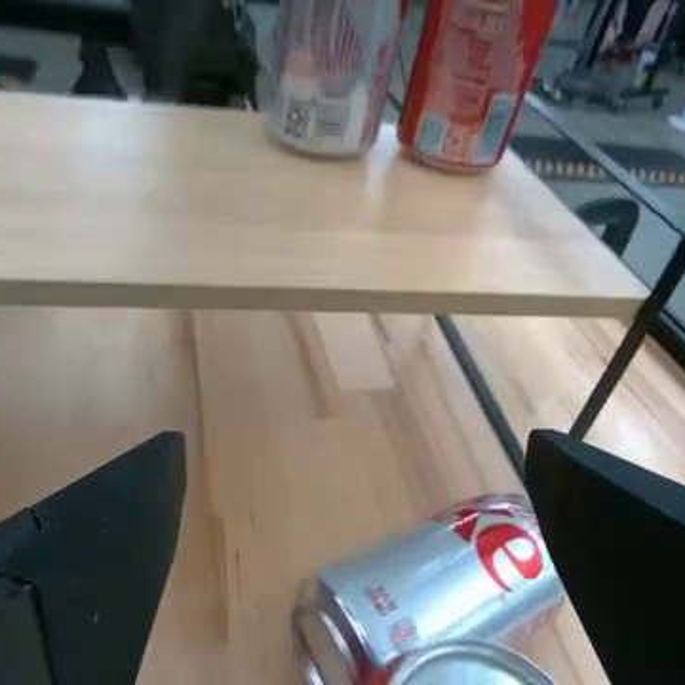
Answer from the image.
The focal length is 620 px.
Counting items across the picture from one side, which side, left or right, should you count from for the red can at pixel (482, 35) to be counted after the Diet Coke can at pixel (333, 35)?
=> Left
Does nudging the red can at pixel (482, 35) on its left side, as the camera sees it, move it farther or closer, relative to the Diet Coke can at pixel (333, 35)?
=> Farther
